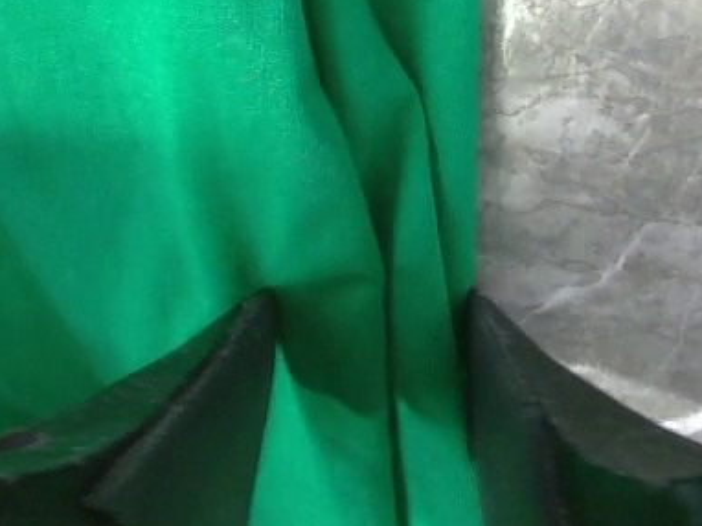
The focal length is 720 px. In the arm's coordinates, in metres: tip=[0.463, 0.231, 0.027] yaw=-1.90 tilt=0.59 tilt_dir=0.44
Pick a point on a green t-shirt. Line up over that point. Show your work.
Green t-shirt: at (135, 46)
Where the gripper would land: (368, 312)
Gap right in the image ≈ -0.043 m
Gap up in the image ≈ 0.053 m
Image right, in the arm's axes = (cos(yaw), sin(yaw)) = (cos(-1.90), sin(-1.90)) = (-0.323, -0.946)
Image up, in the arm's axes = (-sin(yaw), cos(yaw)) = (0.946, -0.323)
Move = gap right × image right + gap up × image up = -0.043 × (-0.323, -0.946) + 0.053 × (0.946, -0.323) = (0.064, 0.024) m
Goal = tip + move = (0.463, 0.231) + (0.064, 0.024) = (0.527, 0.255) m
Length of the move = √(0.064² + 0.024²) = 0.068 m
Lined up before the move (within 0.02 m)? 0.068 ≥ 0.02, so no
